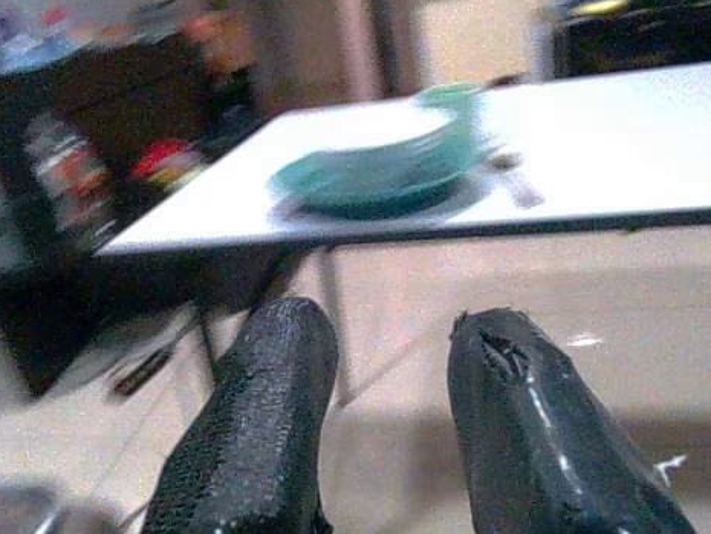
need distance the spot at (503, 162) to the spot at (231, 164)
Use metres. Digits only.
0.414
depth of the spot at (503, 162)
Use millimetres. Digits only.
688
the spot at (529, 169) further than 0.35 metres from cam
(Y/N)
Y
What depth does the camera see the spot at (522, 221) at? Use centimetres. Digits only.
54.2
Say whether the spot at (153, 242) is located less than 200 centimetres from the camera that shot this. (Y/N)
Y
